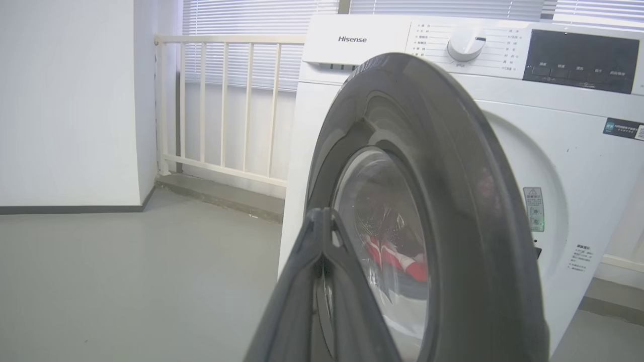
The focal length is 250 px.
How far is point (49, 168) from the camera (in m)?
1.149
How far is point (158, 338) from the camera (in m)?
0.673
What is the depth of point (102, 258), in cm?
95.6
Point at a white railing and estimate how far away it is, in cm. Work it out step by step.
Pixel: (164, 39)
Opposite edges: (230, 35), (230, 174)
Span in pixels = 174 − 35 = 139 px
Real span ≈ 76.9 cm
Distance from the camera = focal length × real span / span in pixels = 250 × 76.9 / 139 = 138.3 cm
